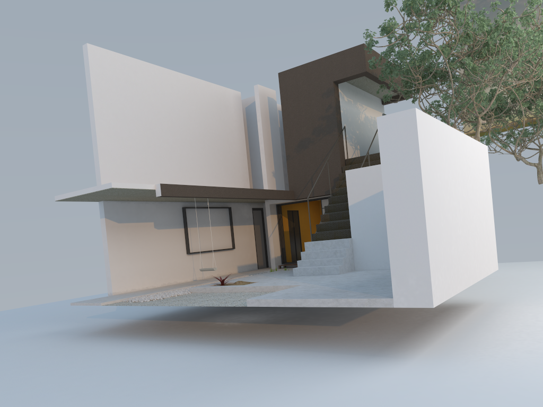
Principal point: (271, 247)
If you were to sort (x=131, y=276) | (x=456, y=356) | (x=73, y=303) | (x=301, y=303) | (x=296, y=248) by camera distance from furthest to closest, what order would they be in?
(x=296, y=248), (x=131, y=276), (x=73, y=303), (x=301, y=303), (x=456, y=356)

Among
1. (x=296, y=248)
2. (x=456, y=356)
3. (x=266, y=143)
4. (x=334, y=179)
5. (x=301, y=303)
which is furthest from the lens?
(x=296, y=248)

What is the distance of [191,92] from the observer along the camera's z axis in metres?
13.3

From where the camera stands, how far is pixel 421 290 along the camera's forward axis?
5584 mm

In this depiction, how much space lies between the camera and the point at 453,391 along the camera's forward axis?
450 centimetres

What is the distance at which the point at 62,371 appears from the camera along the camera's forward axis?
268 inches

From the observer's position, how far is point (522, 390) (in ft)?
14.3

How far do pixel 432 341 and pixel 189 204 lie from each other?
8281 millimetres

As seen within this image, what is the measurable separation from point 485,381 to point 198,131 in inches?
426

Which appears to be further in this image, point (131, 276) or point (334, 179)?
point (334, 179)

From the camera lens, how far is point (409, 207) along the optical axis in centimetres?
560

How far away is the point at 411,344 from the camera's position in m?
6.47

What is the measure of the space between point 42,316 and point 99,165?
5902 millimetres

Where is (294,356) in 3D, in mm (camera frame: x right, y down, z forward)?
(309, 1492, 6424)

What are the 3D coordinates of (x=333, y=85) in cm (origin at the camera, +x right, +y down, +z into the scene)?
(171, -446, 1282)

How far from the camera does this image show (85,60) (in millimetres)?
10758

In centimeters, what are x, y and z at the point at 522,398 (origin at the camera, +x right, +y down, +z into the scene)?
(223, 134, 417)

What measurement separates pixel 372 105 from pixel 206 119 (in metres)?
5.33

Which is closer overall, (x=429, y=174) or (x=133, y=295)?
(x=429, y=174)

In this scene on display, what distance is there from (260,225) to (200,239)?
3011 mm

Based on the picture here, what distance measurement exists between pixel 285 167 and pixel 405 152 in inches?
460

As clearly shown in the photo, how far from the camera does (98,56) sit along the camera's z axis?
430 inches

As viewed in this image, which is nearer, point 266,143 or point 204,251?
point 204,251
